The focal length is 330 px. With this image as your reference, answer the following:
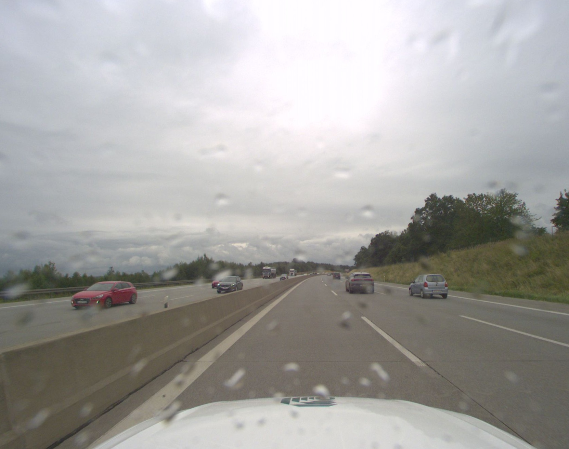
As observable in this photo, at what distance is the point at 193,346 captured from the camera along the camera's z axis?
645 cm

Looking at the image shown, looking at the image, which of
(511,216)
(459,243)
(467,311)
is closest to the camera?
(467,311)

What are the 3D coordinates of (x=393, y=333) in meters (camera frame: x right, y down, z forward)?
(2.70, 2.65, 7.73)

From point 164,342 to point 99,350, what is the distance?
169cm

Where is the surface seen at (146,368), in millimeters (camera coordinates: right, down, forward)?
(-1952, 2022, 4605)

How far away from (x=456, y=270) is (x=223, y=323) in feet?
126

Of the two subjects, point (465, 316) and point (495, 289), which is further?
point (495, 289)

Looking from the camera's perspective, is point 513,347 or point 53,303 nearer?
point 513,347

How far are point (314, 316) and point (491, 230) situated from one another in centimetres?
6161

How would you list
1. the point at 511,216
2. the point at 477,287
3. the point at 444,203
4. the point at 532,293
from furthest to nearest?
the point at 444,203, the point at 511,216, the point at 477,287, the point at 532,293

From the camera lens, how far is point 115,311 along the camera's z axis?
17.1 meters

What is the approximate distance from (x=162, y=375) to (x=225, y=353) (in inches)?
57.1

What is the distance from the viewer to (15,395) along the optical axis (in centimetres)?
272

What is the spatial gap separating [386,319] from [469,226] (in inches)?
2377

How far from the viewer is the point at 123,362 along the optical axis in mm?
4222

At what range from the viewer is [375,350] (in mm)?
6144

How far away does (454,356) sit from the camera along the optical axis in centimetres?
553

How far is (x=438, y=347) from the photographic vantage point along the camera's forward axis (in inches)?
250

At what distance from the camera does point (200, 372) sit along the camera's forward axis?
4.96 m

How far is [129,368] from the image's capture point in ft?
14.1

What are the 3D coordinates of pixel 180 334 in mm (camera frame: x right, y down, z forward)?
(-1925, 2042, 6112)

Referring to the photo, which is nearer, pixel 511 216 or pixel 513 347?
pixel 513 347

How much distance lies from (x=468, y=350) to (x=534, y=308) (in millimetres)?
9957
